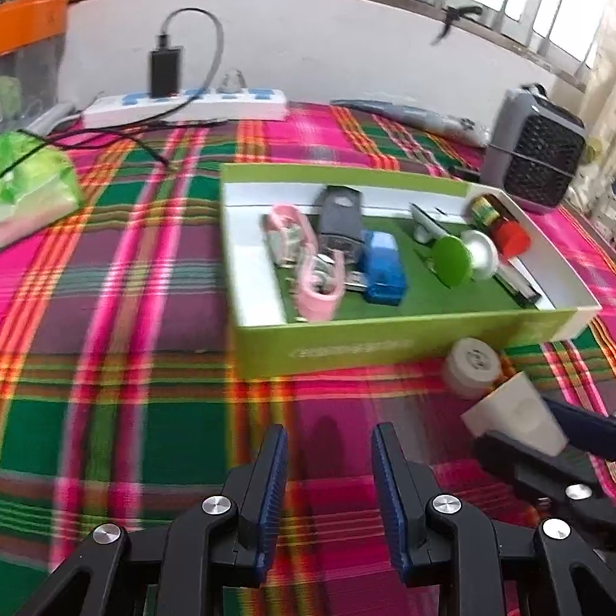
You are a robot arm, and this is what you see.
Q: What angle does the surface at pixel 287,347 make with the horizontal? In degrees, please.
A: 89°
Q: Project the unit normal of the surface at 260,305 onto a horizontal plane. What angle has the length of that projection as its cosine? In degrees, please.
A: 88°
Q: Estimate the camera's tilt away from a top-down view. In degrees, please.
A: 44°
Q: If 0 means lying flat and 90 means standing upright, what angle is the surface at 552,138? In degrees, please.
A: 85°
